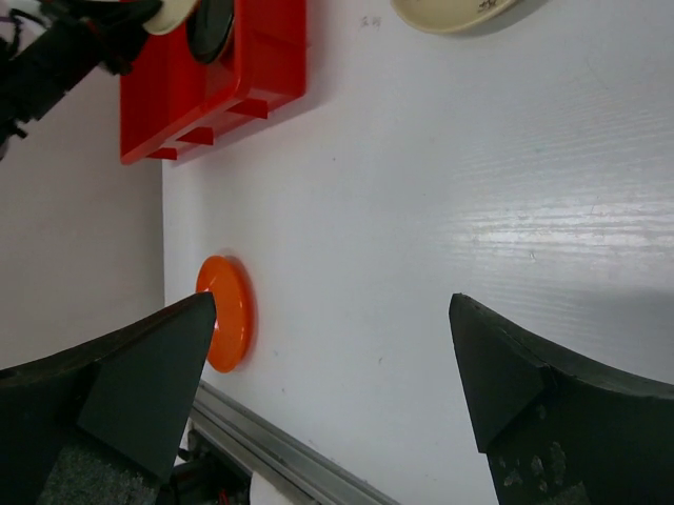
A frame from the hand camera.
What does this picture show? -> A gripper's dark fingers are over a white tabletop with an orange plate-like object, part of a cream-coloured dish, and a red plastic rack holding dishes.
How far is the metal rail at column 279, row 452 beyond where the jaws currently end, along the gripper axis in centimeters? -> 3.8
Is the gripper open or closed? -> The gripper is open, with a wide gap between its two fingers.
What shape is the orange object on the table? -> Round and fairly flat
